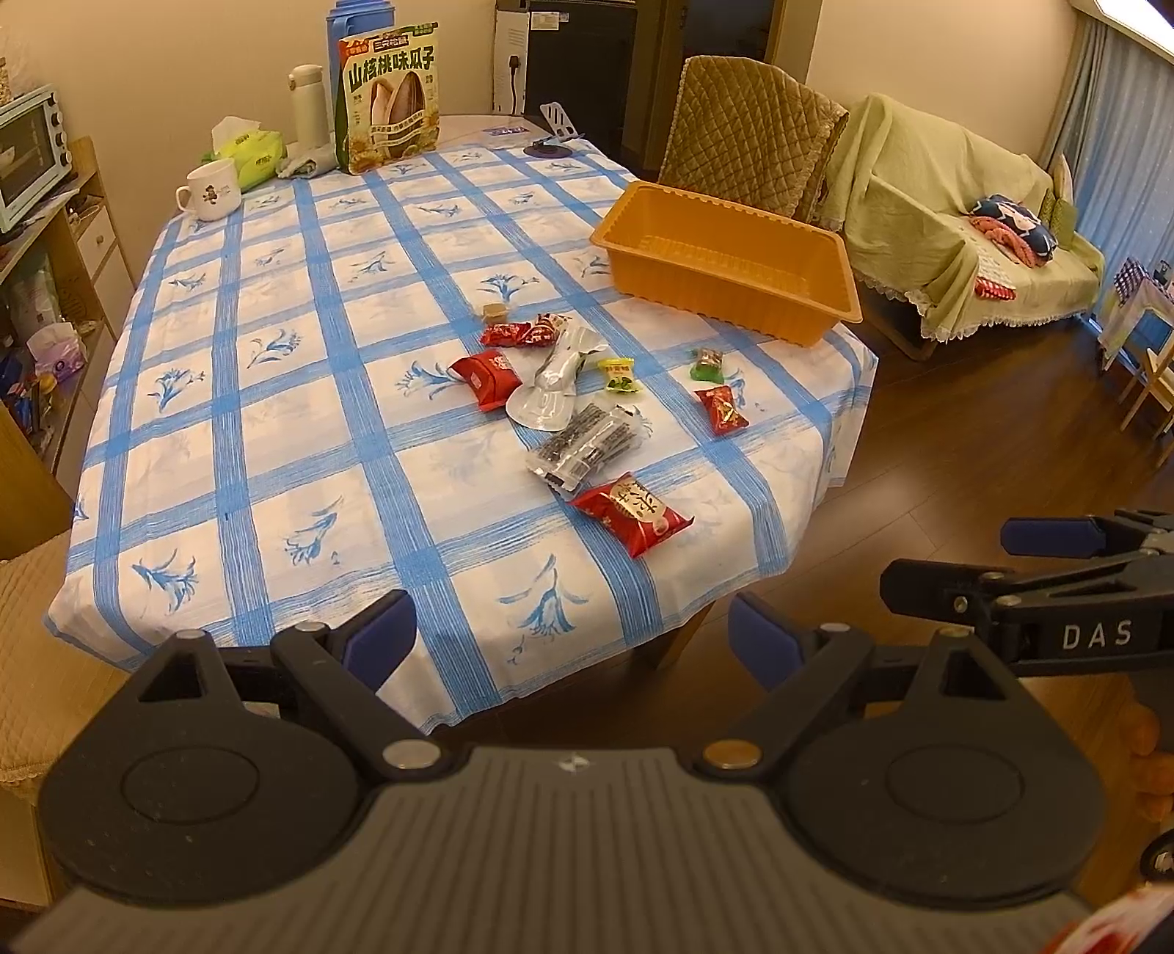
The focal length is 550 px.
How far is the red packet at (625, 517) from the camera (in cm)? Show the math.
Physical size ≈ 3.5 cm
Opposite edges: (612, 533), (649, 491)
Size in the image = √((649 − 612)² + (533 − 491)²) = 56 px
Distance from the camera = focal length × physical size / size in the image = 550 × 3.5 / 56 = 34.4 cm
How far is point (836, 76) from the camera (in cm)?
167.9
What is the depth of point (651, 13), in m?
2.257
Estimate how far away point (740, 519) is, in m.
0.377
